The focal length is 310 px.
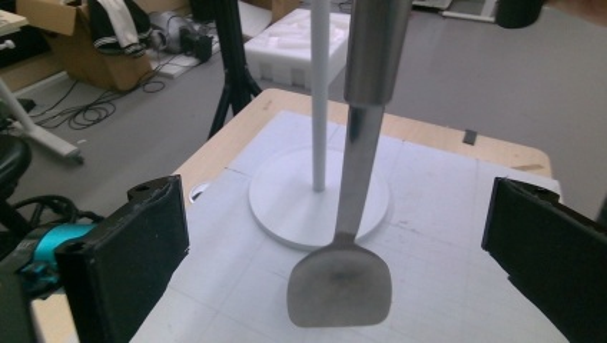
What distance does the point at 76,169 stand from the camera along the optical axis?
1.47m

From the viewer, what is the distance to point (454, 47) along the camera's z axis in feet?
7.84

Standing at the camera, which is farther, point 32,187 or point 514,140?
point 514,140

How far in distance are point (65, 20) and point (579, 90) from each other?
2.98 m

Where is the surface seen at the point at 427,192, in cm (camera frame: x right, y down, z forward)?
(18.9, 3.2, 47.5)

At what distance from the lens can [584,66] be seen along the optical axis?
2156 millimetres

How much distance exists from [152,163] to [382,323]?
1.42 metres

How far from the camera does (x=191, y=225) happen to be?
1.429ft

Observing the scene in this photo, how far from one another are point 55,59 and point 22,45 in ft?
0.60

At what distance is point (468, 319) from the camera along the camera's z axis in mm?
338

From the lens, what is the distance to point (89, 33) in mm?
1676

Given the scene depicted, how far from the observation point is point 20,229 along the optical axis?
101.4 centimetres

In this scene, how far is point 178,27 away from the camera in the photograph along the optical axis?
2.20 metres

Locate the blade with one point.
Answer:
(342, 285)

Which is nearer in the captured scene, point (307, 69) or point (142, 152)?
point (142, 152)

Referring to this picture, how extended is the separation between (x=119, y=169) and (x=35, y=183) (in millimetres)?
358

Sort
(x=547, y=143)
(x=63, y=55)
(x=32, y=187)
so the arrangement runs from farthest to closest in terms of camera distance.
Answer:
(x=63, y=55), (x=547, y=143), (x=32, y=187)

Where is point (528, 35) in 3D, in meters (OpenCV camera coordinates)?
(1.879, -1.142, 2.571)
